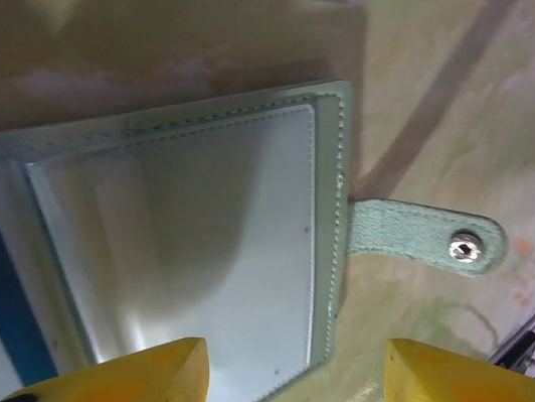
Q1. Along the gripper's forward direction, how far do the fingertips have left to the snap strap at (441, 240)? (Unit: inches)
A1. The remaining forward travel before the fingers are even with the snap strap at (441, 240) is 1.5 in.

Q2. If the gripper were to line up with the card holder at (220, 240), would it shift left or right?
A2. In the photo, the card holder at (220, 240) is found to the left of the gripper.

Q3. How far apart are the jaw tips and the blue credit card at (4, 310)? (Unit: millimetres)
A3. The blue credit card at (4, 310) sits 59 mm from the gripper's fingertips.

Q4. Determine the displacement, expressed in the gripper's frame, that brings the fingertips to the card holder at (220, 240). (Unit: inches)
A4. In the gripper's frame, the offset from the fingertips to the card holder at (220, 240) is 0.7 in left, 0.8 in up and 0.4 in forward.

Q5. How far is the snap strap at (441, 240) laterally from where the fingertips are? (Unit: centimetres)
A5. The side-to-side move that centers the gripper on the snap strap at (441, 240) is 4.7 cm right.

